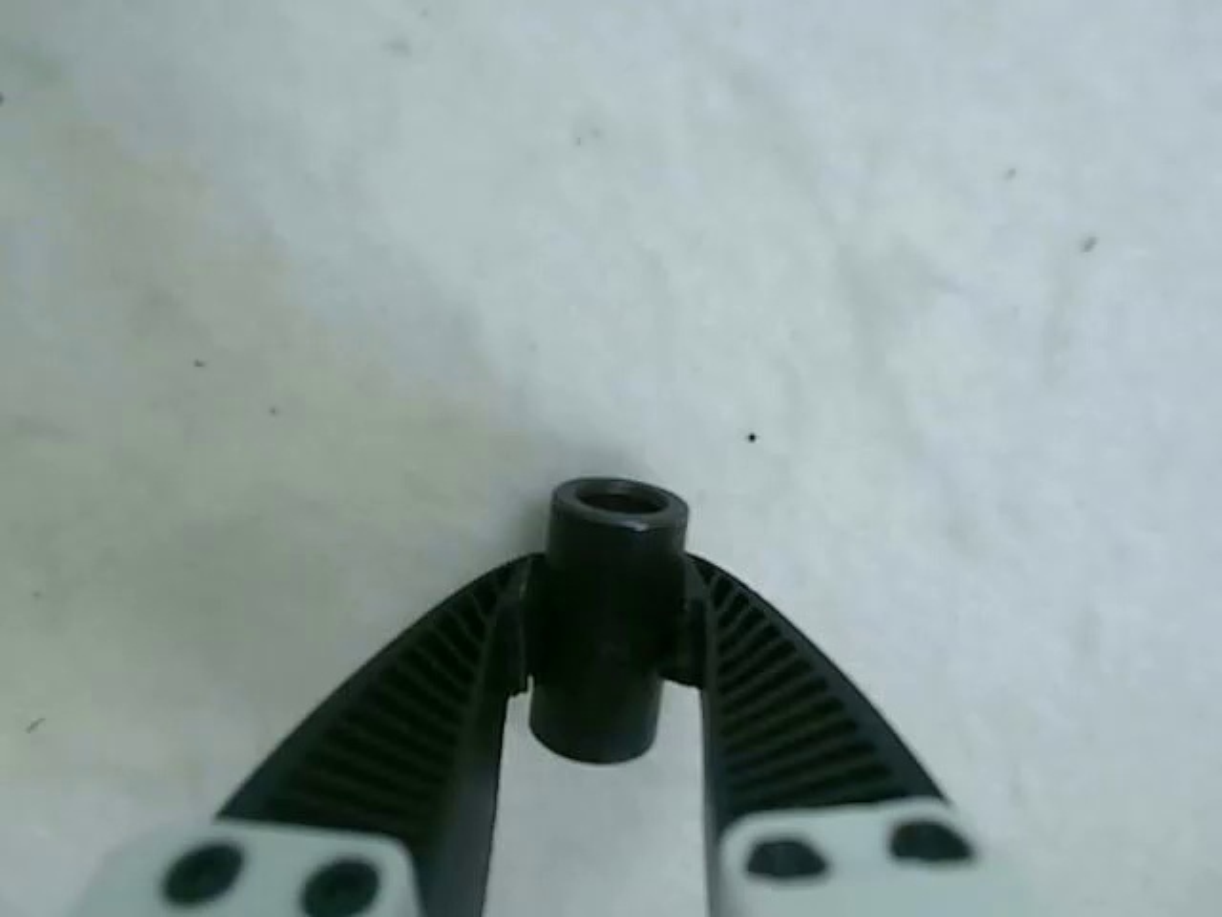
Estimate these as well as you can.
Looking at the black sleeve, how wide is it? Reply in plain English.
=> 2.2 cm wide.
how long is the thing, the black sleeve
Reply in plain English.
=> close to 3.8 cm
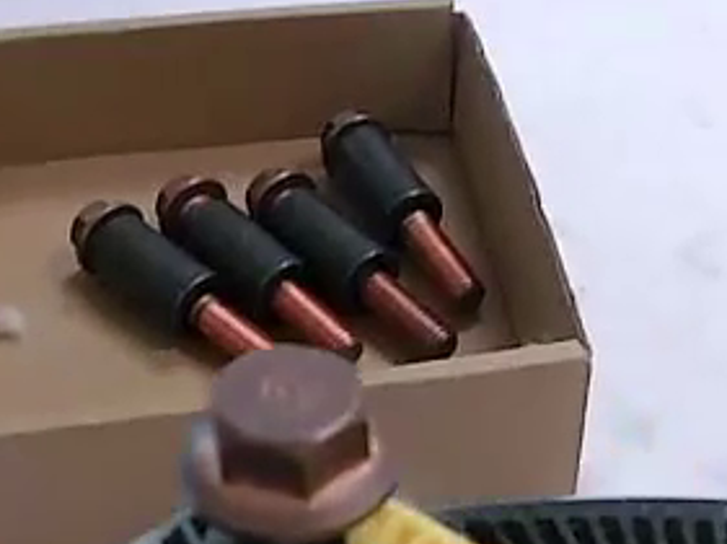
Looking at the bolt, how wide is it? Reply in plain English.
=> 2.1 cm wide.
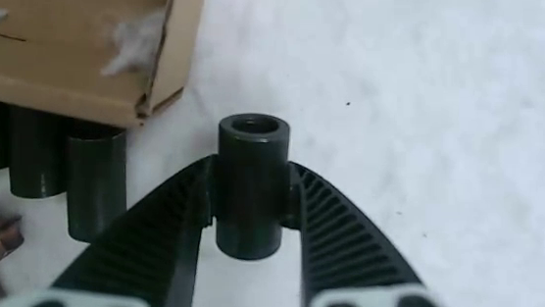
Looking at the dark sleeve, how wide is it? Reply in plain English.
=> 1.9 cm wide.
